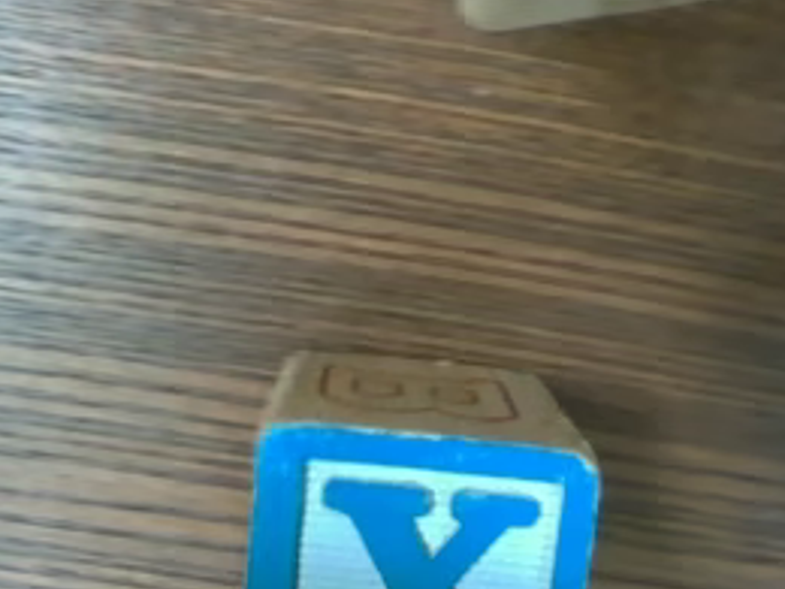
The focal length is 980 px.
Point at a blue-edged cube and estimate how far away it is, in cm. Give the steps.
Position in the image: (424, 466)
Endpoints: (251, 537), (588, 571)
Span in pixels = sqrt((588 - 251)^2 + (571 - 537)^2) = 339 px
Physical span: about 2.8 cm
Depth = focal length * physical span / span in pixels = 980 * 2.8 / 339 = 8.1 cm
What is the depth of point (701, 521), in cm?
11.8
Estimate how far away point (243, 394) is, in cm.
11.7
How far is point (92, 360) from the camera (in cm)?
11.6
